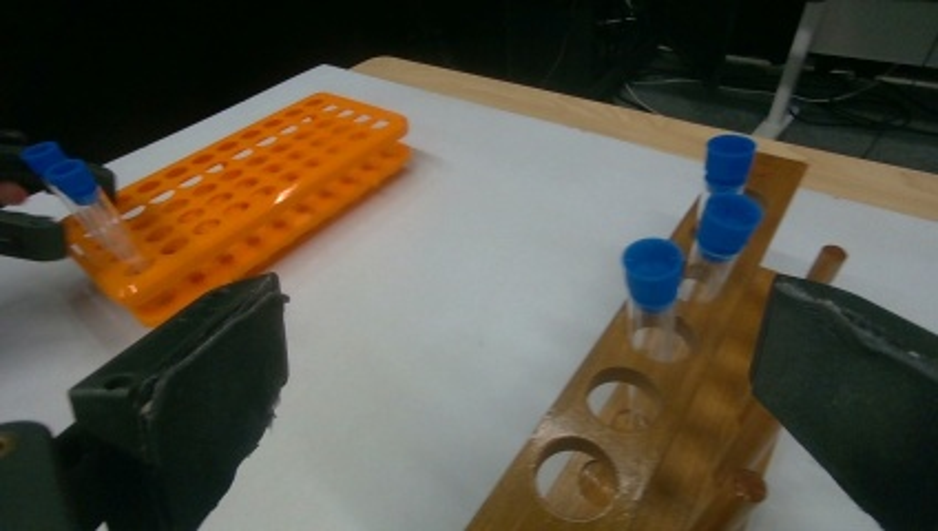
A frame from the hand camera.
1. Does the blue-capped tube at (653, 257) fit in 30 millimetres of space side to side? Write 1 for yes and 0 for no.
1
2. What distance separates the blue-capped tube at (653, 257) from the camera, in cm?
about 13.9 centimetres
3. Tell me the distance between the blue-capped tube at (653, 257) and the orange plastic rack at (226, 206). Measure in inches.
about 11.4 inches
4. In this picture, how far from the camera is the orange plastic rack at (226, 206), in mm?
about 326 millimetres
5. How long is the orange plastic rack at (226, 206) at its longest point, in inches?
about 9.4 inches
